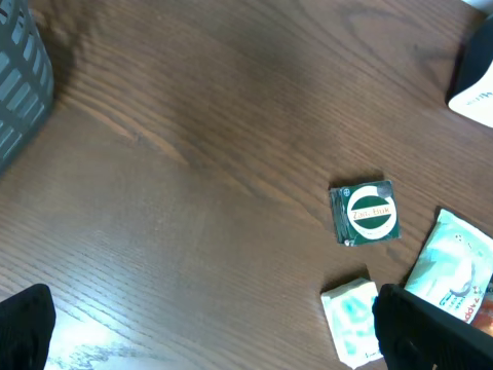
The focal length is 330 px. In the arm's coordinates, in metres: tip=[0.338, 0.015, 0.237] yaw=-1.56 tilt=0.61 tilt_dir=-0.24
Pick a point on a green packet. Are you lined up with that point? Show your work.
Green packet: at (365, 211)
Where the gripper would land, going straight down: (165, 251)
Error right in the picture ~ 0.202 m
Error up in the picture ~ 0.043 m
Picture right, in the arm's axes = (cos(yaw), sin(yaw)) = (cos(-1.56), sin(-1.56)) = (0.011, -1.000)
Picture up, in the arm's axes = (-sin(yaw), cos(yaw)) = (1.000, 0.011)
Move = error right * picture right + error up * picture up = 0.202 * (0.011, -1.000) + 0.043 * (1.000, 0.011) = (0.045, -0.202) m
Target = tip + move = (0.338, 0.015) + (0.045, -0.202) = (0.383, -0.187) m
Distance to move = sqrt(0.045**2 + (-0.202)**2) = 0.207 m
Lined up (within 0.02 m)? 0.207 >= 0.02, so no
